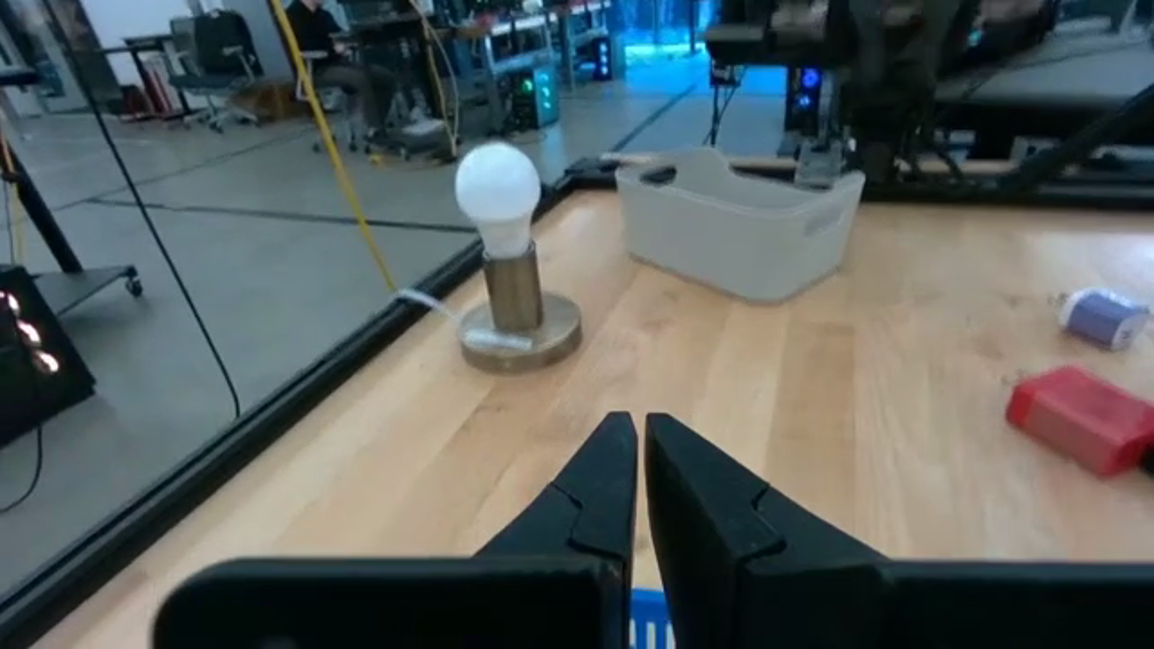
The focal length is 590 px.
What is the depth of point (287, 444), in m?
0.389
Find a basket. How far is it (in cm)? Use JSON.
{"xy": [747, 233], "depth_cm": 46.5}
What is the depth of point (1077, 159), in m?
0.609
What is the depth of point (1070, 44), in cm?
105.8
